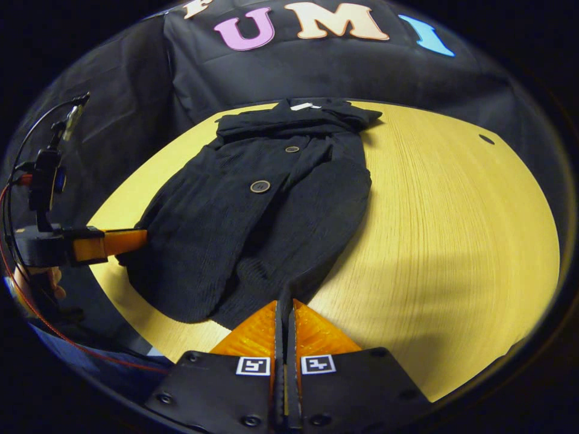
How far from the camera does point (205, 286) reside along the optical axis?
0.143m

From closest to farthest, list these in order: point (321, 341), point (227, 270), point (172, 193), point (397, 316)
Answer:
1. point (321, 341)
2. point (397, 316)
3. point (227, 270)
4. point (172, 193)

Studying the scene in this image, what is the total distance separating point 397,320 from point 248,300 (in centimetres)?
11.3

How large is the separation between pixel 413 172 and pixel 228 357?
26.9 cm

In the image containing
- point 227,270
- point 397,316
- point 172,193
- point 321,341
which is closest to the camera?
point 321,341

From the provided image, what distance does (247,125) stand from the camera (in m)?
0.313

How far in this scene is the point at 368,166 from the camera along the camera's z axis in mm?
233

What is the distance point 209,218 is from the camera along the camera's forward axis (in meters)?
0.191

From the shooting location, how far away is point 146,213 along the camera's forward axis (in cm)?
21.3

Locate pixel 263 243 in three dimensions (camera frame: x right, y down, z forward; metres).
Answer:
(-0.022, 0.025, 0.169)

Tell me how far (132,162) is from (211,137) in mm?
696

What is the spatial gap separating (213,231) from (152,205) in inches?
4.94

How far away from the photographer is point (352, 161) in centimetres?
21.9

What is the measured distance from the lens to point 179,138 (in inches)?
19.58

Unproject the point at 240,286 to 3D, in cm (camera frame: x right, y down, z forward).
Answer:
(-3.8, 6.1, 14.3)

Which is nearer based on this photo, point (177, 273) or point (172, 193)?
point (177, 273)

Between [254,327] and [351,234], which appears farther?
[351,234]

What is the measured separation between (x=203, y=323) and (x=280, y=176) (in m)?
0.182

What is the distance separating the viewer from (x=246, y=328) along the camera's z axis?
0.093 metres

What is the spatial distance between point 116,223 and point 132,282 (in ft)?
0.582

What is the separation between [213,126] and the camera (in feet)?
1.590

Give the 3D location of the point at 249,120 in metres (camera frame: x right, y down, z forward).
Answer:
(-0.069, -0.201, 0.316)

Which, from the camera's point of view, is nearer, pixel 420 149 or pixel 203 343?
pixel 203 343
